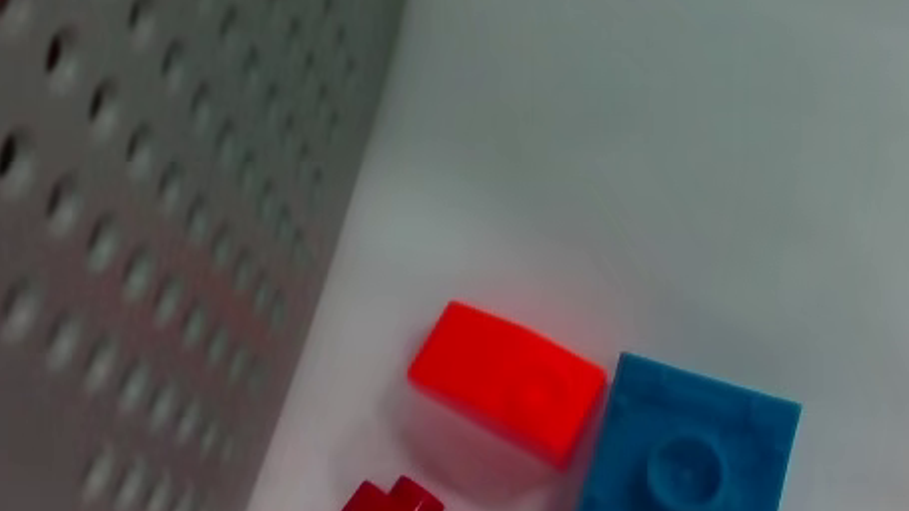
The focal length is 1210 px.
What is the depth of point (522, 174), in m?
0.234
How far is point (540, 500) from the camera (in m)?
0.211
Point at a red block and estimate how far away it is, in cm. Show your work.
Pixel: (484, 364)
Opposite edges: (484, 423), (533, 334)
Apparent size = sqrt((533 - 484)^2 + (423 - 334)^2) = 102 px
True size: about 1.7 cm
Depth = focal length * true size / apparent size = 1210 * 1.7 / 102 = 20.2 cm
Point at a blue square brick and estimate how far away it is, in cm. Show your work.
Pixel: (684, 488)
Opposite edges: (596, 448), (779, 499)
Apparent size = sqrt((779 - 596)^2 + (499 - 448)^2) = 190 px
True size: about 3.1 cm
Depth = focal length * true size / apparent size = 1210 * 3.1 / 190 = 19.7 cm
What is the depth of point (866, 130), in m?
0.238
